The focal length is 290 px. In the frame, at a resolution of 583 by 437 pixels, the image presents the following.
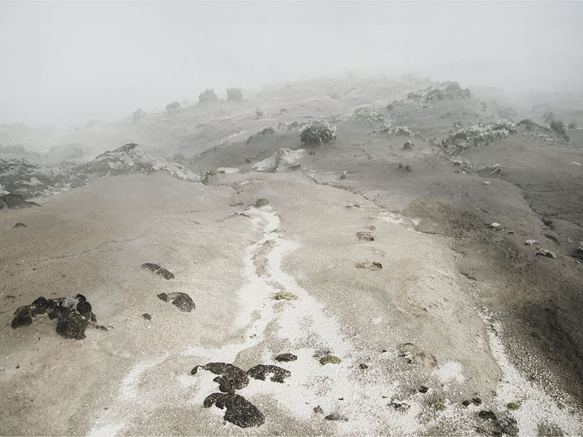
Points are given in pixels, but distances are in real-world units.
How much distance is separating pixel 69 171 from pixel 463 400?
4179cm

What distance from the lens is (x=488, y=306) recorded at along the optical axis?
571 inches

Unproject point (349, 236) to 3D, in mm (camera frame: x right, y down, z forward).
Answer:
(4150, 1280, 21484)

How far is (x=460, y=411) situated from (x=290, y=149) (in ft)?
129

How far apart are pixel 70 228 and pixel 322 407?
1808 centimetres

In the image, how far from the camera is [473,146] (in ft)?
133

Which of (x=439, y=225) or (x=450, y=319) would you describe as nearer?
(x=450, y=319)

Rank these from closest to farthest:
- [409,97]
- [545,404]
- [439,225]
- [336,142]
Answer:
1. [545,404]
2. [439,225]
3. [336,142]
4. [409,97]

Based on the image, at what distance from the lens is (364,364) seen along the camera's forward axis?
11.2m

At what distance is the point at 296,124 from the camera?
6187cm

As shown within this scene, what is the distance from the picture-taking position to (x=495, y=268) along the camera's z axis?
680 inches

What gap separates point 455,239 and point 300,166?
2323 centimetres

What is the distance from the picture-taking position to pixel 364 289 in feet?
49.5

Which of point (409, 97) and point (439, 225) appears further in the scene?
point (409, 97)

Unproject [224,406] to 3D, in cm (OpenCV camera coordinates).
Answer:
(-212, 591, 915)

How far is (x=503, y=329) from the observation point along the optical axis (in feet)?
43.2

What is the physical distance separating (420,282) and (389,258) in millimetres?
2618

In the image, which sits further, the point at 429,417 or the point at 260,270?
the point at 260,270

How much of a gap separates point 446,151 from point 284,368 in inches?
1589

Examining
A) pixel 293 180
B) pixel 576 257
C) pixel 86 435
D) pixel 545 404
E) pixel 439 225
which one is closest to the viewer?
pixel 86 435

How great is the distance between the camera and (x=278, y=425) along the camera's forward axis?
8844 mm

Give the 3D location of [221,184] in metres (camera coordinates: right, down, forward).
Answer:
(-9.01, -4.36, 37.13)

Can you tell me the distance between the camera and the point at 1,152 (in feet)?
221
